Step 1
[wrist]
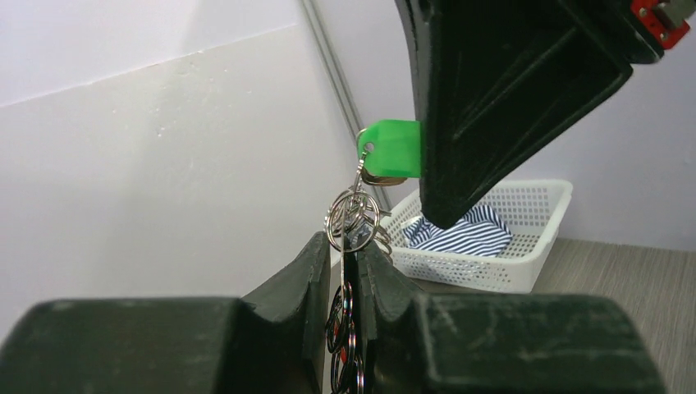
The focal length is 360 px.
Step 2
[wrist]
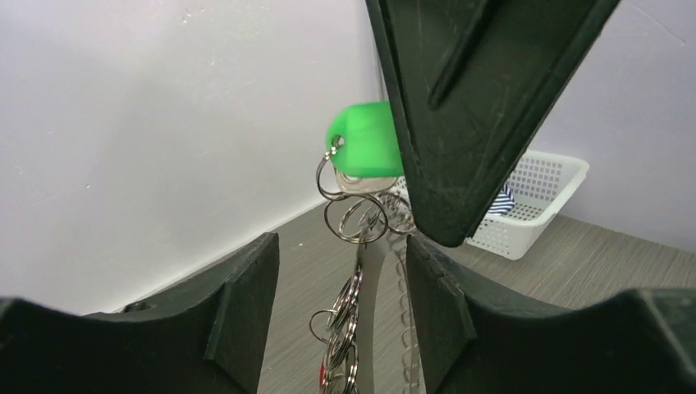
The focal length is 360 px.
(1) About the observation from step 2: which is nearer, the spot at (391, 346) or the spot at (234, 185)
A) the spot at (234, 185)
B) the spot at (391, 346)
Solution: B
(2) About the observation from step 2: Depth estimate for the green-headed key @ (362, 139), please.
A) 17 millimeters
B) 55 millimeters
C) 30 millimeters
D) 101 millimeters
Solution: D
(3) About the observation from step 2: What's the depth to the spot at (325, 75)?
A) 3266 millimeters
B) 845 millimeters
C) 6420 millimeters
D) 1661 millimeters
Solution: B
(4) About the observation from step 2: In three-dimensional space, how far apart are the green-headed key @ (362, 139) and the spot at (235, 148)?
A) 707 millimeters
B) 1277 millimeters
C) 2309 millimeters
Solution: A
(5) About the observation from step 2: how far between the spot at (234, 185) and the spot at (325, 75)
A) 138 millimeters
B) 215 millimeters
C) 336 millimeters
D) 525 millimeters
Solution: C
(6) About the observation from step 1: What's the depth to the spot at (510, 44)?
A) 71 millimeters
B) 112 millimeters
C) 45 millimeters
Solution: B
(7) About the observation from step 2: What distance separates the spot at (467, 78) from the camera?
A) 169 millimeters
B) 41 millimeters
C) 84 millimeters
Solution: C
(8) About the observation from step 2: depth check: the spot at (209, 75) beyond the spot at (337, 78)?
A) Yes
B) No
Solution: B
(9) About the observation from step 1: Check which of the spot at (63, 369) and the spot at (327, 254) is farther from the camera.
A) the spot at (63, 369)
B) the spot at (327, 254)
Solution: B
